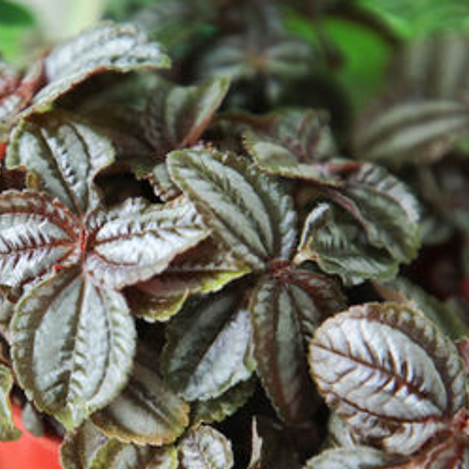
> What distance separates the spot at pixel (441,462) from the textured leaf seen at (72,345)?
6.4 cm
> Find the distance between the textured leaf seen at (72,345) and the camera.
23.7 cm
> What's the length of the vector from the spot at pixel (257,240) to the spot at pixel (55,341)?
3.8 cm
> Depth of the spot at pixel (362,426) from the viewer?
23.4 cm
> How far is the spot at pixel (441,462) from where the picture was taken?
23.0 cm
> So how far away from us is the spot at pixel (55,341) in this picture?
23.7 cm
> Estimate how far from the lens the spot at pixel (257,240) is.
23.7 cm
